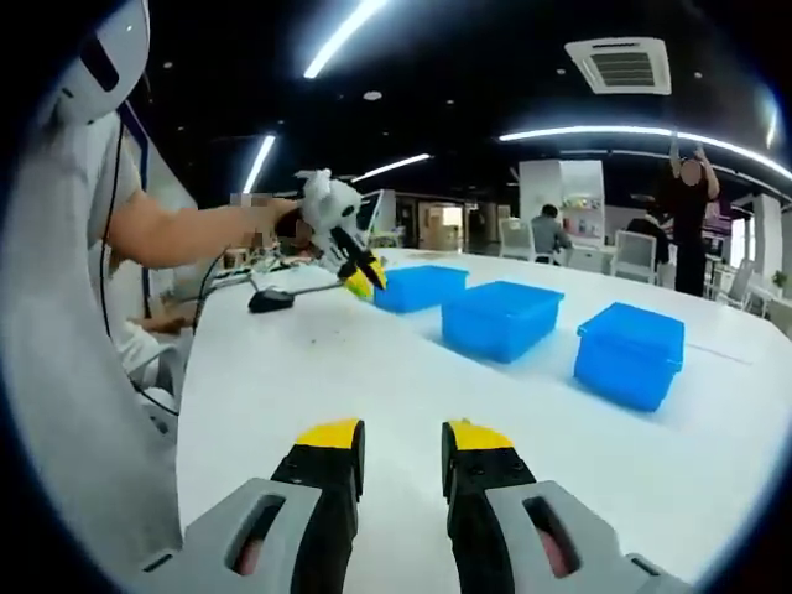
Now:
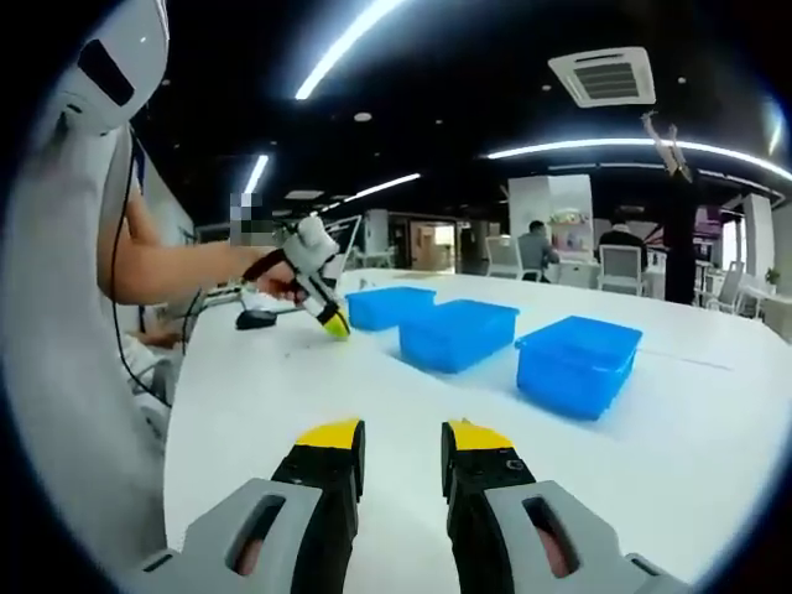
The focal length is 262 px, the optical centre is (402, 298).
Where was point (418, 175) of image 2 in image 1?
[428, 155]
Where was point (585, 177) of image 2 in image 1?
[598, 163]
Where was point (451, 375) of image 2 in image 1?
[503, 363]
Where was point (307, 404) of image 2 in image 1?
[344, 401]
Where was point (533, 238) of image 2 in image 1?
[546, 222]
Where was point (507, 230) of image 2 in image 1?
[517, 213]
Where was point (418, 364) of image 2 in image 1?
[461, 349]
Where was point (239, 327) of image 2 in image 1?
[252, 309]
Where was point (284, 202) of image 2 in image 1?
[290, 182]
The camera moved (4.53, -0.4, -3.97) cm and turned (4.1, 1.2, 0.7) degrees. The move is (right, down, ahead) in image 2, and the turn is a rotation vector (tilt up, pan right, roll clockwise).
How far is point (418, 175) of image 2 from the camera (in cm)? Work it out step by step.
In image 1: (428, 155)
Lens distortion: too large to triangulate
Depth by eye ≈ 442.1 cm
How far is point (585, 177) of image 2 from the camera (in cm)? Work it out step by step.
In image 1: (598, 163)
Lens distortion: too large to triangulate
Depth by eye ≈ 288.0 cm
